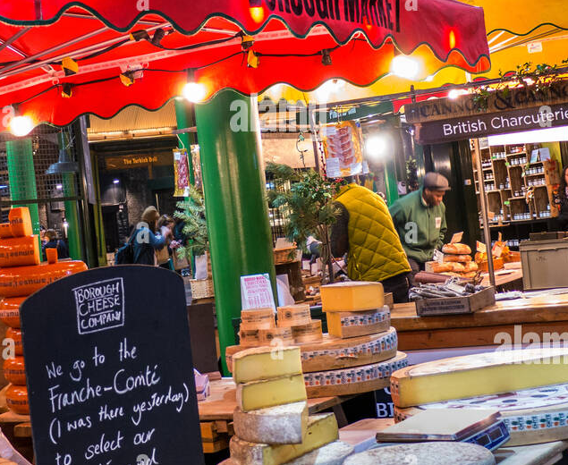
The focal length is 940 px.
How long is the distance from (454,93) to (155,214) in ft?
13.8

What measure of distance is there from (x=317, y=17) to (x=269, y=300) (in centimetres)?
146

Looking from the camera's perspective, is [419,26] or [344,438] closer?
[344,438]

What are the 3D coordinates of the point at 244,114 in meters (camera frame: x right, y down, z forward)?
(-0.24, -0.71, 5.60)

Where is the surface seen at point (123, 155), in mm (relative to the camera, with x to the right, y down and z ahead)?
(-3648, -1767, 21248)

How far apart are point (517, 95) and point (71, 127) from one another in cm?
707

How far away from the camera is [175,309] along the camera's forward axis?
2291 millimetres

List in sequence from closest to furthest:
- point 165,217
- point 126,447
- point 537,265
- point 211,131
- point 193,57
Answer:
point 126,447 → point 193,57 → point 211,131 → point 537,265 → point 165,217

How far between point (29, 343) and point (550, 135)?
13541mm

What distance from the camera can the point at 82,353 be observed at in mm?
2093

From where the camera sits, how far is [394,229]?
7397 millimetres

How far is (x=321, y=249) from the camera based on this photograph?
786 centimetres

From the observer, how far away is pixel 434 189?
843 centimetres

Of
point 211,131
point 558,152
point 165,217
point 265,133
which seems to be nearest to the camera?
point 211,131

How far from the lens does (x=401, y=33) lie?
3.57 m

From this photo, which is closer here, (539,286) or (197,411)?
(197,411)

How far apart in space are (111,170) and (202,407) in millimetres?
18076

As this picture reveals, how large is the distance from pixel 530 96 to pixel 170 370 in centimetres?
625

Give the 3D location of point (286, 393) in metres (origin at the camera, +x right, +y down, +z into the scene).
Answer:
(0.01, 0.42, 2.51)

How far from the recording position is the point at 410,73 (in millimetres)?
4493

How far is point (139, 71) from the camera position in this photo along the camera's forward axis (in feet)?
15.3

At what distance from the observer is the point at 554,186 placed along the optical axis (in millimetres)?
16548

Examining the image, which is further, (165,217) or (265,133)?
(165,217)
